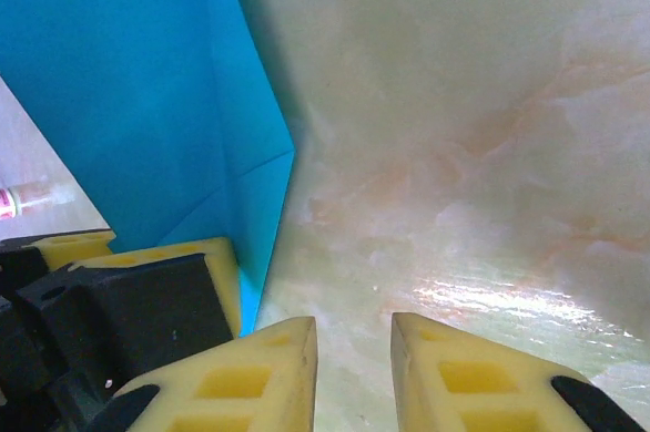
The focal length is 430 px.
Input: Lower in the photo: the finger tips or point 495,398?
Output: point 495,398
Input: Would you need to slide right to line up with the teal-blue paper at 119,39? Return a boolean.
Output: false
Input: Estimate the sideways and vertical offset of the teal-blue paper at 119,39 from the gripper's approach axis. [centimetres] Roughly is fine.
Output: 8 to the left, 5 up
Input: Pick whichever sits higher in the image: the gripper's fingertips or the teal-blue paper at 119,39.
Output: the teal-blue paper at 119,39
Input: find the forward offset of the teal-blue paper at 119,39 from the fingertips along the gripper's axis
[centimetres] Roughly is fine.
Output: 8
